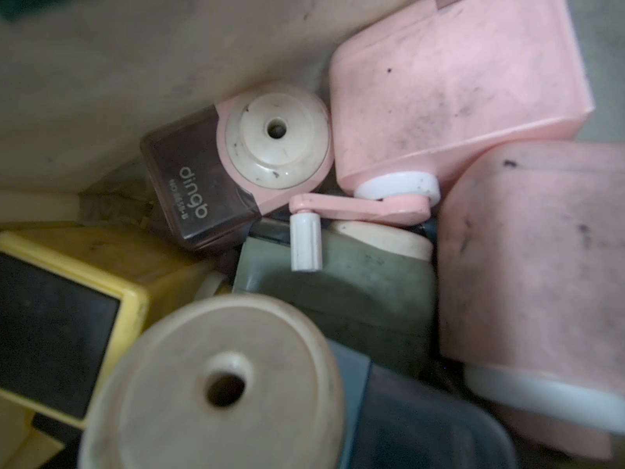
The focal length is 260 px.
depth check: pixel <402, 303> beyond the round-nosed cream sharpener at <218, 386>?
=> yes
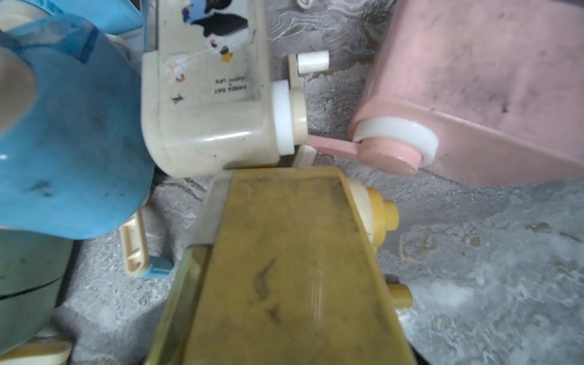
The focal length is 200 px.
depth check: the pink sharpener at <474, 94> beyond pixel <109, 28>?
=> no
